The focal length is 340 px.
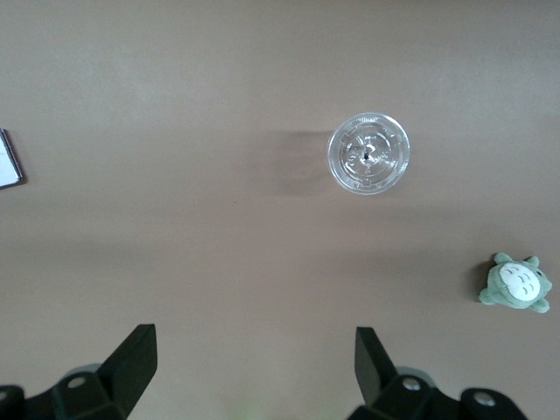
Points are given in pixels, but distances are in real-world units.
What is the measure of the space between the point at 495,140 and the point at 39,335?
871 millimetres

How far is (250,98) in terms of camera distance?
52.8 cm

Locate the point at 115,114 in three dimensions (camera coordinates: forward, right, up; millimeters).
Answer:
(531, -262, 153)

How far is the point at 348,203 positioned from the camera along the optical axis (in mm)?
570

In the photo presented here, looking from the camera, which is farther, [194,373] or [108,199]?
[194,373]

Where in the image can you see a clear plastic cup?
[367, 151]

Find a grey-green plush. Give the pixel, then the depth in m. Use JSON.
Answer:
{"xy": [517, 284], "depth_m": 0.542}

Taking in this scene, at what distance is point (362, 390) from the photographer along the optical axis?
0.138 metres

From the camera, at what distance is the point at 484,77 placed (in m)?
0.526

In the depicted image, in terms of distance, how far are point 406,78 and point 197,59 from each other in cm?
32.4

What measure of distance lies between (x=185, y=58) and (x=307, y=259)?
0.379 meters

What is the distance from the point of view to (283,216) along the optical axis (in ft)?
1.880

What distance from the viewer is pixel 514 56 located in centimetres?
51.9

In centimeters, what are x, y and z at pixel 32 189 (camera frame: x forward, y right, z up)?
(55.6, -41.4, 3.6)

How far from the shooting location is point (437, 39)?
0.512 metres

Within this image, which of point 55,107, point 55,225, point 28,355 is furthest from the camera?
point 28,355

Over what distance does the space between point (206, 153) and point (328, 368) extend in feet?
1.502

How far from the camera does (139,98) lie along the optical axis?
526mm

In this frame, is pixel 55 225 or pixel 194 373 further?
pixel 194 373
